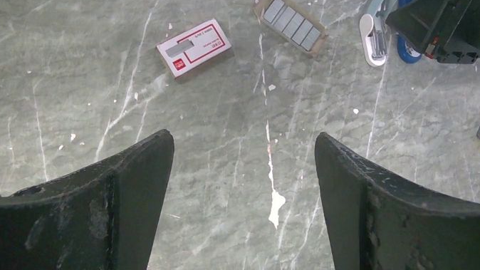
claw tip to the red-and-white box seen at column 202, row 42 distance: 19.4 centimeters
